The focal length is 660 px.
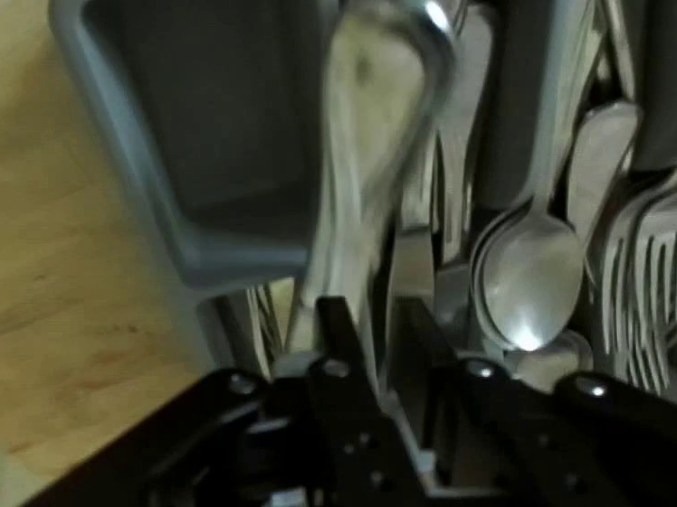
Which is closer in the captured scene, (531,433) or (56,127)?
(531,433)

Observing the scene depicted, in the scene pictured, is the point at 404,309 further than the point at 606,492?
Yes

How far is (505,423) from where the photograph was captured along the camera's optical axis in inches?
4.23

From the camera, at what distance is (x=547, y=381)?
346mm

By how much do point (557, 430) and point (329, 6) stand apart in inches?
4.67

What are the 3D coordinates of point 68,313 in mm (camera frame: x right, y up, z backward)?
(-120, -27, -283)

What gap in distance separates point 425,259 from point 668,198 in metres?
0.100

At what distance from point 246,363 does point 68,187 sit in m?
0.116

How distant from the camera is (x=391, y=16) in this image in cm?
17.3

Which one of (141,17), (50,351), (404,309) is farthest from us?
(50,351)

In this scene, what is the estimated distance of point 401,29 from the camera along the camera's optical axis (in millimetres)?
173

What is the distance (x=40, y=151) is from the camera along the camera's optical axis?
0.226 m

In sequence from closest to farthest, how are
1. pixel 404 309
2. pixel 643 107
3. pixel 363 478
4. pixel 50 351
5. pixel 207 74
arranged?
pixel 363 478 < pixel 404 309 < pixel 207 74 < pixel 643 107 < pixel 50 351

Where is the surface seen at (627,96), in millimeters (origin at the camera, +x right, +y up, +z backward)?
(101, 56, -255)

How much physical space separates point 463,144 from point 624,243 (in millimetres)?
102

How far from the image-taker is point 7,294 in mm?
267

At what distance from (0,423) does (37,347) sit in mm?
63

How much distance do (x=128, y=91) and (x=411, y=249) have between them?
0.127 m

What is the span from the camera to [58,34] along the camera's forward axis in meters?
0.159

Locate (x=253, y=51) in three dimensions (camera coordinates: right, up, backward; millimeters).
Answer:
(-28, 67, -220)

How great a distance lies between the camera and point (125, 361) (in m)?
0.315

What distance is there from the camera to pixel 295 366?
138mm

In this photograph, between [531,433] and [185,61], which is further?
[185,61]
